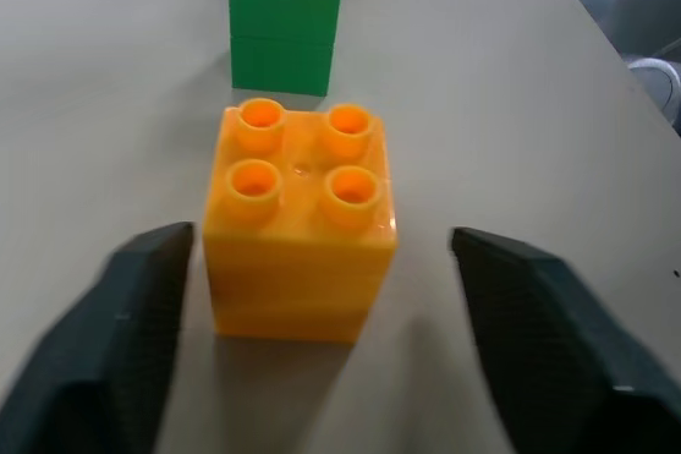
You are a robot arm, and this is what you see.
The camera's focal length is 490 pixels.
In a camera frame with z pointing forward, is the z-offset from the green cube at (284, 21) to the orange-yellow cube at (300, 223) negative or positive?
negative
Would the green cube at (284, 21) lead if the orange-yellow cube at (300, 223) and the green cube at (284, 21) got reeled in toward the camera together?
no
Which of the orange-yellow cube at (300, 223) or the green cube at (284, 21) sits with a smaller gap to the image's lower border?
the orange-yellow cube
